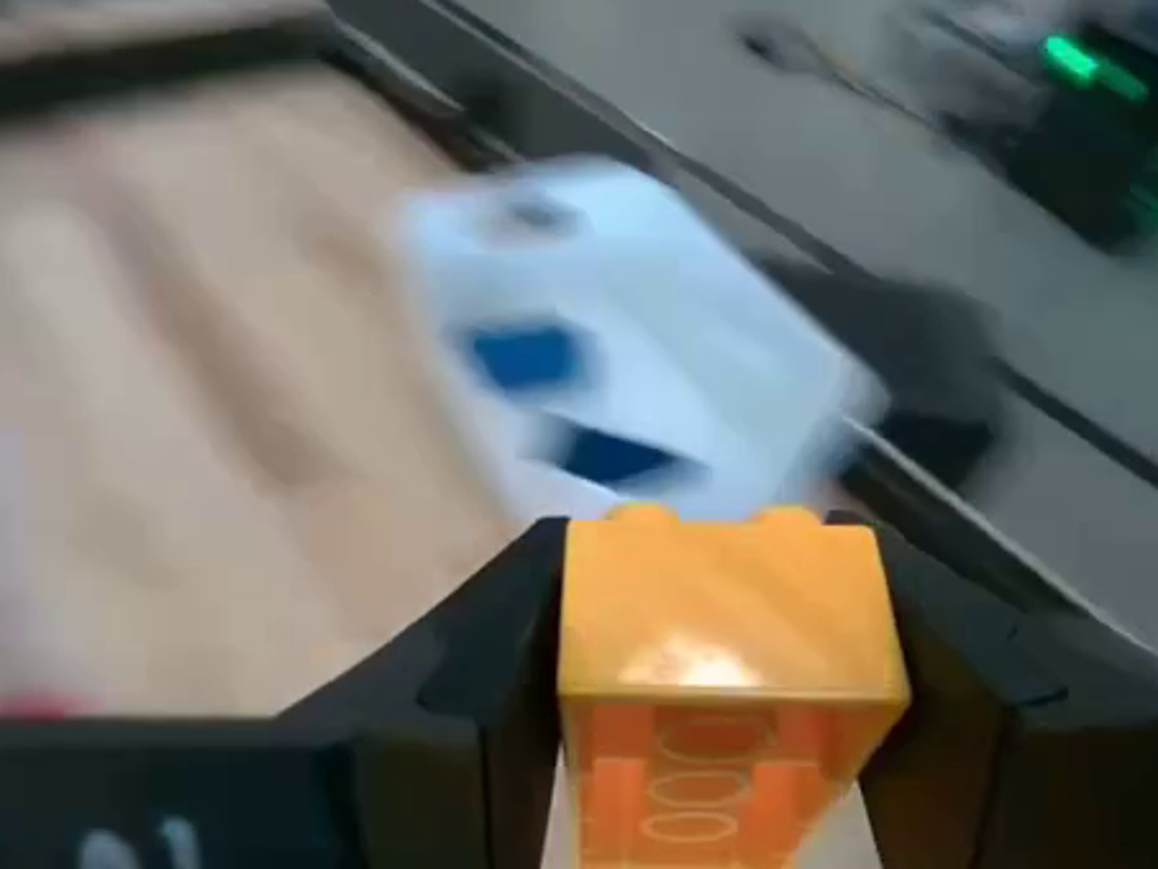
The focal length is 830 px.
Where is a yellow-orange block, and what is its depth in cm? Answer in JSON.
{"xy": [731, 662], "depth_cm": 7.5}
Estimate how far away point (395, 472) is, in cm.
38.1
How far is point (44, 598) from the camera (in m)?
0.316
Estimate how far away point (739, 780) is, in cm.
8.8
